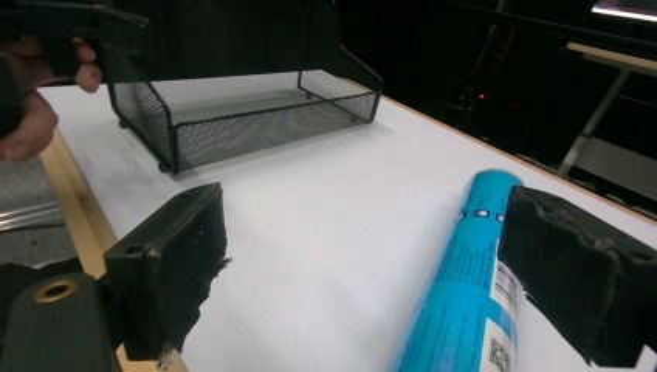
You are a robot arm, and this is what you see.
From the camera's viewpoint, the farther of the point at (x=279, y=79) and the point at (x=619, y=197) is the point at (x=619, y=197).
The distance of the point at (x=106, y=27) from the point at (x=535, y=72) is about 74 inches.
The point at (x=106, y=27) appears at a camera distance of 9 inches.
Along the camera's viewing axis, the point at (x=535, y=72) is 64 inches out.
